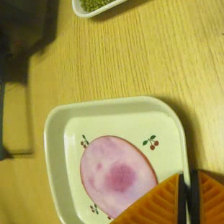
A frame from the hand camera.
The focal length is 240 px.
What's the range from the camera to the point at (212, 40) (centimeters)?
roughly 13.1 cm
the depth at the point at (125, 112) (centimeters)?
roughly 17.6 cm
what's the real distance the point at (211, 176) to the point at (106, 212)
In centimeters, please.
roughly 10.5 cm
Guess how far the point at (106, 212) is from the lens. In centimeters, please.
roughly 19.0 cm
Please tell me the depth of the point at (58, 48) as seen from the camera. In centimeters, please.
roughly 25.0 cm
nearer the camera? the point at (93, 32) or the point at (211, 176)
the point at (211, 176)
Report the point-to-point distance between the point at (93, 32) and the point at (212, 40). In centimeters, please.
roughly 12.0 cm
